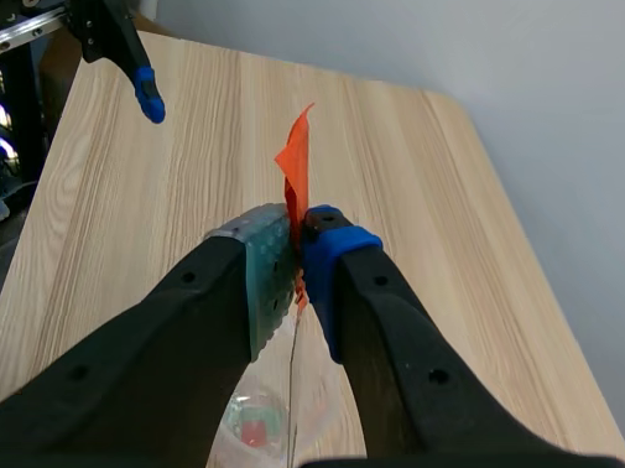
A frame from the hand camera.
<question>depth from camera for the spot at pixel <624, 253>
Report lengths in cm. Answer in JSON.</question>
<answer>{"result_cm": 84.4}</answer>
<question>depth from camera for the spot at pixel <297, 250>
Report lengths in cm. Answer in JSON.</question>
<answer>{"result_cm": 13.0}</answer>
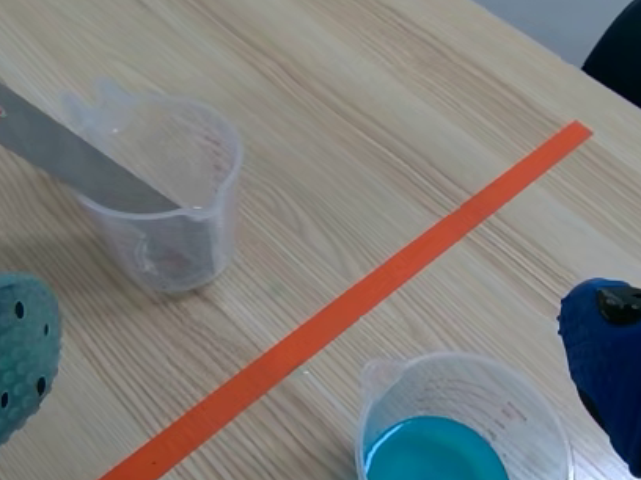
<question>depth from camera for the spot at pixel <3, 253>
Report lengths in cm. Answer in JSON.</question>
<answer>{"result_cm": 39.8}</answer>
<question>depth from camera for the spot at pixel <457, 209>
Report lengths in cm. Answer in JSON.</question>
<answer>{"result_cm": 44.1}</answer>
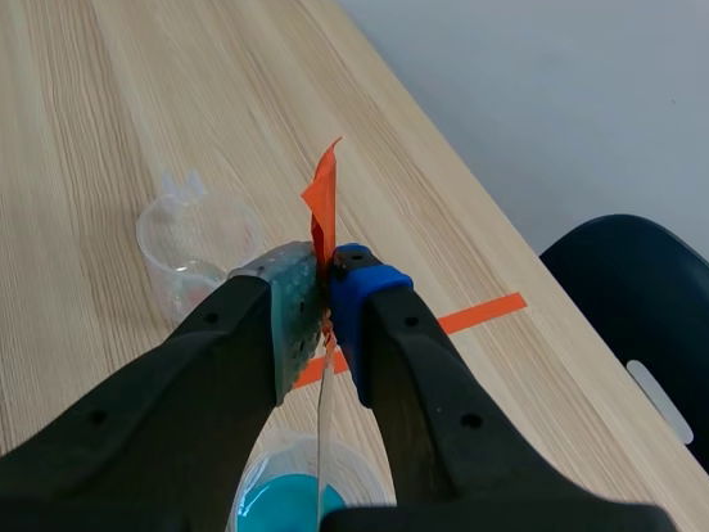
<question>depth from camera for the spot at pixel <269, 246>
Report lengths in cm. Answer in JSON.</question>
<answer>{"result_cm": 51.2}</answer>
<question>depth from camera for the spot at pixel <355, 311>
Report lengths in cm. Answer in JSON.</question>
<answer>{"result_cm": 10.6}</answer>
